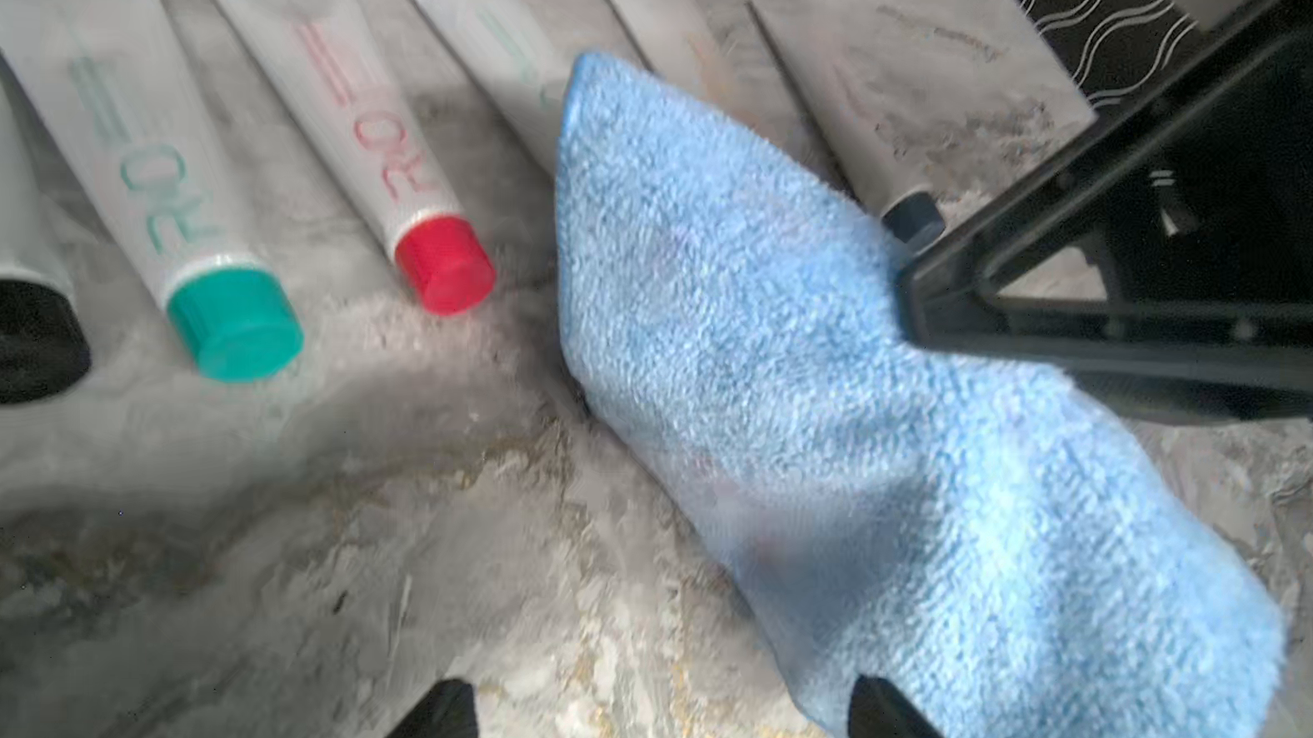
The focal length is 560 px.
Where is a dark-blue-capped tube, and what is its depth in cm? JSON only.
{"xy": [831, 70], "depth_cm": 33.1}
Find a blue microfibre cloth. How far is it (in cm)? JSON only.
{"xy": [831, 410], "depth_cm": 14.1}
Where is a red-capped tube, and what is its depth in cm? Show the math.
Position in the image: (363, 113)
Opposite edges: (314, 148), (402, 96)
Size in pixels = √((402 - 314)² + (148 - 96)²) = 102 px
Physical size ≈ 3.5 cm
Depth = focal length · physical size / size in pixels = 560 · 3.5 / 102 = 19.2 cm
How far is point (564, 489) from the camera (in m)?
0.199
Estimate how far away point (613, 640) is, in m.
0.188
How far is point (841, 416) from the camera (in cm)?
14.0
